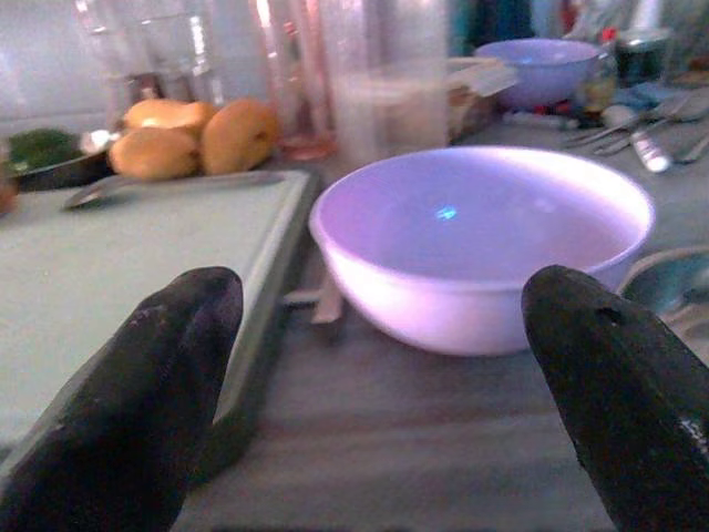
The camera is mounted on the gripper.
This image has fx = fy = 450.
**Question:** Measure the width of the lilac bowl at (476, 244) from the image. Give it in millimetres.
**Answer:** 111 mm

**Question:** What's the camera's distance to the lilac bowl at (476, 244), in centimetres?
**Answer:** 24.1 cm

